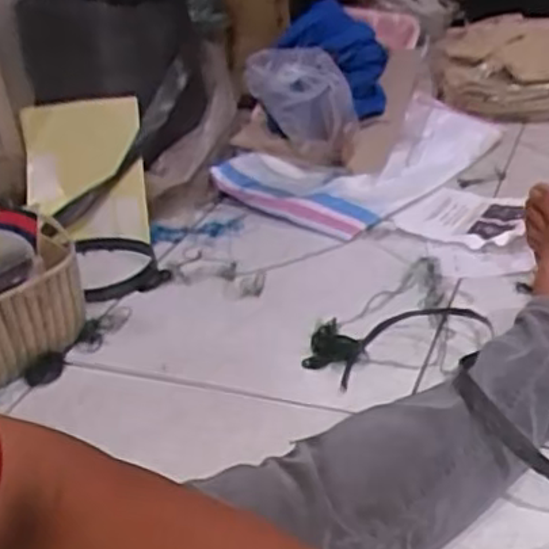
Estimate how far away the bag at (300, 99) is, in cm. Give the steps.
Edge pixels: (312, 47), (312, 161)
Actual size ≈ 17.2 cm
Size in the image = 161 - 47 = 114 px
Focal length ≈ 770 px
Depth = focal length * actual size / size in the image = 770 * 17.2 / 114 = 116.2 cm
